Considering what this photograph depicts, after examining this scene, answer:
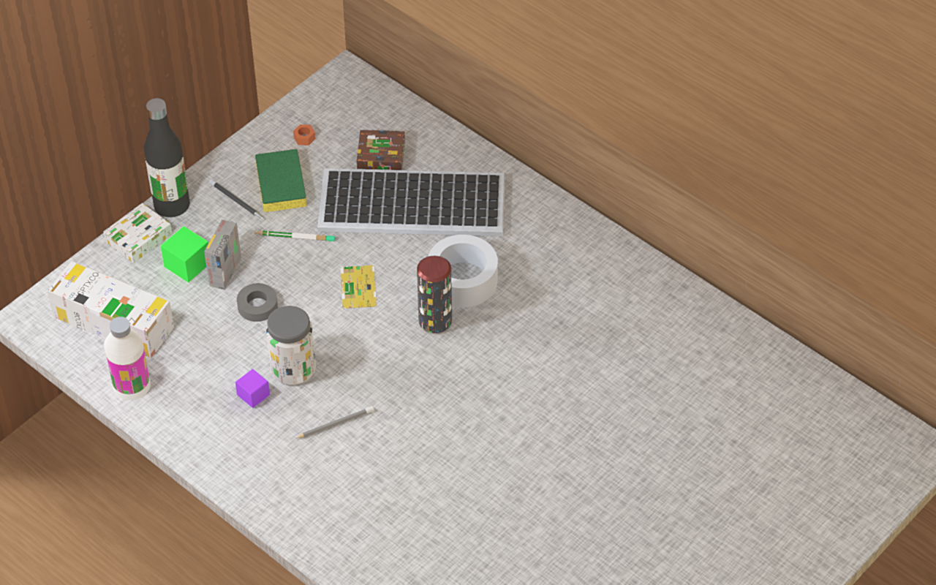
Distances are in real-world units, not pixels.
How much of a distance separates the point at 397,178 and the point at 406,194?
3.5 centimetres

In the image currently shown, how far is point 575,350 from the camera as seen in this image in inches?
134.87

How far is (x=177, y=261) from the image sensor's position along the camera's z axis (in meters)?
3.492

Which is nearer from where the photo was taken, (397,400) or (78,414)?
(397,400)

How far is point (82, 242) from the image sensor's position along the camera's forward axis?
4.016 m

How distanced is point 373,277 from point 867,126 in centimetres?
155.5

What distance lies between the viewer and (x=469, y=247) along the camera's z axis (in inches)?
138.19

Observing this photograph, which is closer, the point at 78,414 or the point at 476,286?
the point at 476,286

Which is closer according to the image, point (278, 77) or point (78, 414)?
point (78, 414)

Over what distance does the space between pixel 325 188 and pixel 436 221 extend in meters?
0.198

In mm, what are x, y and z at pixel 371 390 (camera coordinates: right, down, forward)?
(-148, 151, 3377)

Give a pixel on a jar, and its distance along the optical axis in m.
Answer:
(290,345), 3.307 m

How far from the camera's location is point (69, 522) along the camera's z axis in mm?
4036

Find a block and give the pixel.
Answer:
(252, 388)

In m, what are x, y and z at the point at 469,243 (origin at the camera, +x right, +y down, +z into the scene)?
(0.002, -0.078, 3.503)

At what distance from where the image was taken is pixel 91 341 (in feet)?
11.287

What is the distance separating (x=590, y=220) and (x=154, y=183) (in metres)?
0.708

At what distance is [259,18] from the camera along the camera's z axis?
488.3 centimetres

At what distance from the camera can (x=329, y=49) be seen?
4.820 meters
